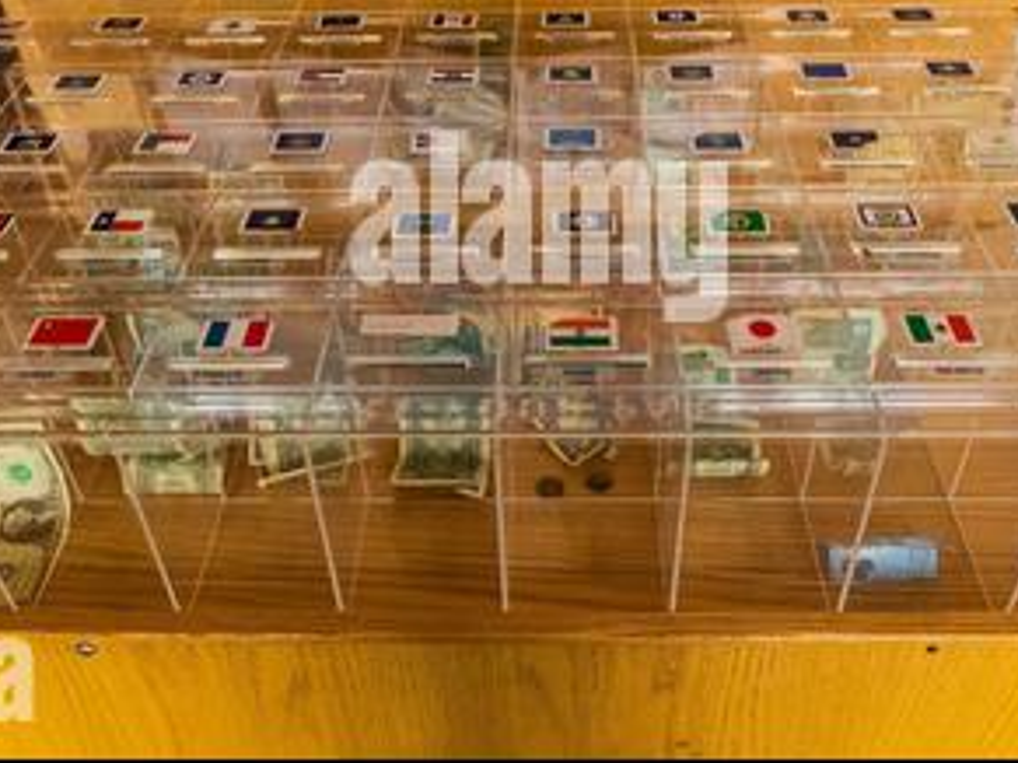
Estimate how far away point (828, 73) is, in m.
1.046
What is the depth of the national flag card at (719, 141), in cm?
97.4
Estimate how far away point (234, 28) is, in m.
1.154
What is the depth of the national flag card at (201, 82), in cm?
106.6
